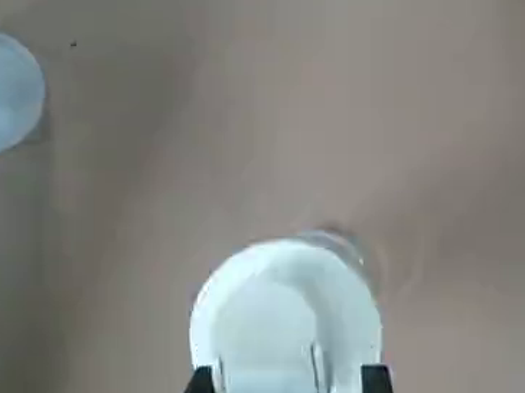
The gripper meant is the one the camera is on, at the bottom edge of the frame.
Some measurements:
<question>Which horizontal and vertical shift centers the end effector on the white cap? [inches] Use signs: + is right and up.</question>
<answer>-0.1, 0.7</answer>
